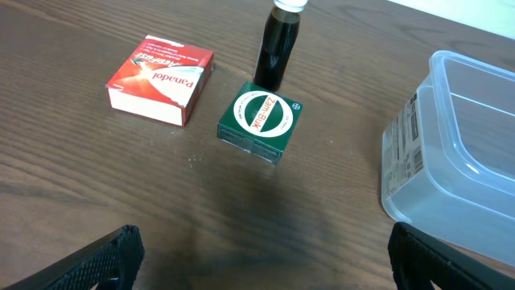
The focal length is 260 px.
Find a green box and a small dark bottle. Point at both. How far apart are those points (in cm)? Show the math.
Green box: at (258, 121), depth ≈ 23.7 cm
Small dark bottle: at (282, 28), depth ≈ 23.7 cm
Difference across the image ≈ 8.7 cm
Depth difference = 23.7 - 23.7 = 0.0 cm
Total distance = √(difference across the image² + depth difference²) = √(8.7² + 0.0²) = 8.7 cm
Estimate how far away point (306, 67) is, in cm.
33.6
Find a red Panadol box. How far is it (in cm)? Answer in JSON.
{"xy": [156, 84], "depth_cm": 23.4}
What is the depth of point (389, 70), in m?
0.37
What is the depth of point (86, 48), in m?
0.28
